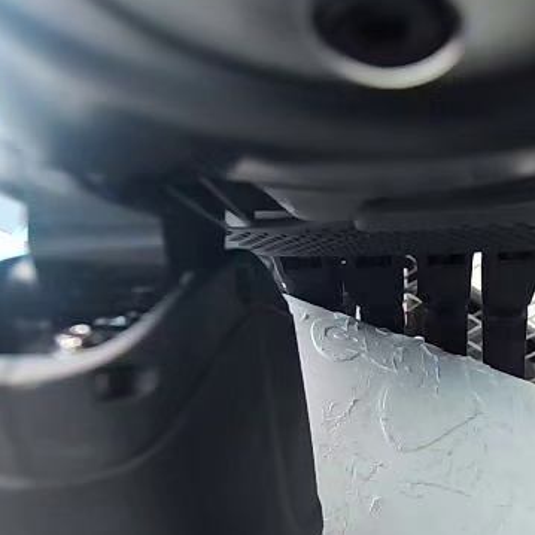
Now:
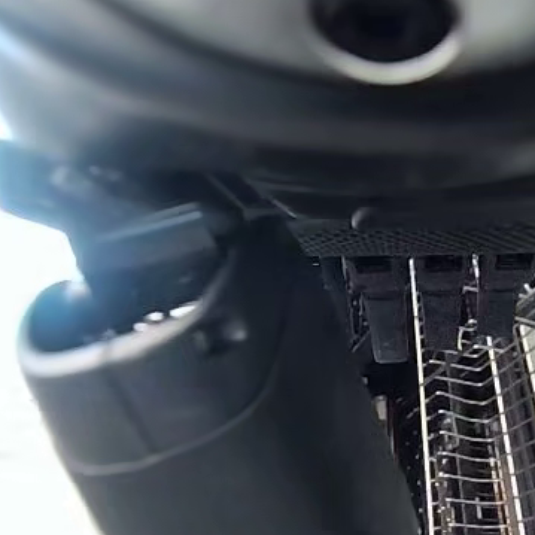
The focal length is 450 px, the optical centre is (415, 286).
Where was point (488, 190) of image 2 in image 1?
on the gripper
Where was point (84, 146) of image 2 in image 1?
moved
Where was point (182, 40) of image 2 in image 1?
on the gripper
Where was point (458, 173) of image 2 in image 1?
on the gripper
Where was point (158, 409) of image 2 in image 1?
moved
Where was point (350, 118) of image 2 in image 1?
on the gripper
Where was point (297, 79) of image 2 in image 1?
on the gripper
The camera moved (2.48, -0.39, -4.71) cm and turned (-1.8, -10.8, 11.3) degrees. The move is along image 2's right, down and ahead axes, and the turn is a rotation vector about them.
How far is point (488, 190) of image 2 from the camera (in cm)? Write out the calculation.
In image 1: it moves with the camera, so can't triangulate
Estimated depth ≈ 6.4 cm
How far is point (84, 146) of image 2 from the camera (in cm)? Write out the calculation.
In image 1: it moved, so can't triangulate
Estimated depth ≈ 4.9 cm
